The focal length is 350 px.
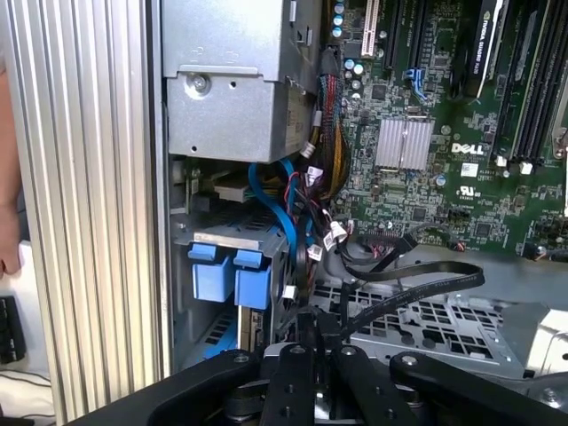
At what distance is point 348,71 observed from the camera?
0.981 ft

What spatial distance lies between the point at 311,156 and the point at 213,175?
0.359ft

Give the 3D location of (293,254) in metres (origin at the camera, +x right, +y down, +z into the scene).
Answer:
(0.006, 0.028, 0.263)

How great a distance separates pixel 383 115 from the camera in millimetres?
310

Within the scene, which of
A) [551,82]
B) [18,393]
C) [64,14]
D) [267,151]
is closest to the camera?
[267,151]

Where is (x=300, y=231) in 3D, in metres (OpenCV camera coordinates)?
(0.012, 0.011, 0.264)

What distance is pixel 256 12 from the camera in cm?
17.6

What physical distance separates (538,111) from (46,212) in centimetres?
53.8

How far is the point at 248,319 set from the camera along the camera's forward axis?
24.2 cm

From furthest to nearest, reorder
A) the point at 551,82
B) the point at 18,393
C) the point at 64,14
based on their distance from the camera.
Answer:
the point at 18,393 > the point at 64,14 > the point at 551,82

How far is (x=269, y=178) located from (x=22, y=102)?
34.1 cm

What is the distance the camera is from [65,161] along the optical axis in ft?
1.367

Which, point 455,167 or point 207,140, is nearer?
point 207,140

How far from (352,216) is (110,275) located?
31.6cm

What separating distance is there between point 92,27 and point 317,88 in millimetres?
256

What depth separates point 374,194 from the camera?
1.079ft

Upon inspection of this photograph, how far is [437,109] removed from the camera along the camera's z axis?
30.1 cm

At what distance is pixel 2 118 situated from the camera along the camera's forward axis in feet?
1.768

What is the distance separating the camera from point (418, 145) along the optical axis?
304 mm

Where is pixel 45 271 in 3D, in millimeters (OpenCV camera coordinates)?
(-322, 73, 468)

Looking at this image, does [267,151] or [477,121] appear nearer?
[267,151]

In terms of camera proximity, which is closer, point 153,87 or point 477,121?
point 153,87

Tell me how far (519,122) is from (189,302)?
28.6 centimetres
